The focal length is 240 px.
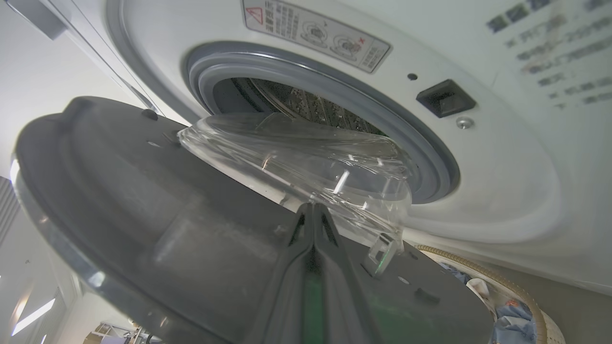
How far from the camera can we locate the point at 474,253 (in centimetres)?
36.7

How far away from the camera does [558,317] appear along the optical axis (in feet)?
0.850

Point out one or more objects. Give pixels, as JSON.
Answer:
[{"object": "washing machine door", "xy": [144, 215]}]

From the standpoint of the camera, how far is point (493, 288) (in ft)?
1.206

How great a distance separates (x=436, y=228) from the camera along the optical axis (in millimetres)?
329

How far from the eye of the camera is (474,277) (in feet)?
1.313

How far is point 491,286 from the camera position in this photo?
37.2cm

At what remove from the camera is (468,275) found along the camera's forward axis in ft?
1.328

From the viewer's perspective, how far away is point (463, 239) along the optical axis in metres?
0.318
